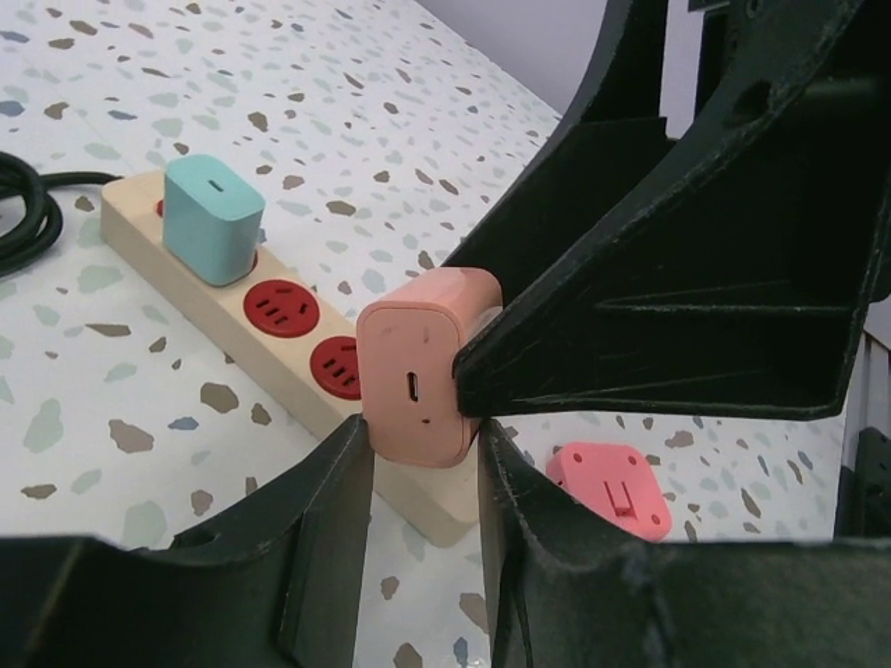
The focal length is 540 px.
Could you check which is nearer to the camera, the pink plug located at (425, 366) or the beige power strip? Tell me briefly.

The pink plug, it seems.

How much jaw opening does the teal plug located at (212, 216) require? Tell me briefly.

Looks like 4.6 centimetres.

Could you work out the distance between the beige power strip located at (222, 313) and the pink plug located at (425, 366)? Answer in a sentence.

My estimate is 16.8 centimetres.

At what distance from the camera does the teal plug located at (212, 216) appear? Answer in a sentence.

The camera is 22.9 centimetres from the teal plug located at (212, 216).

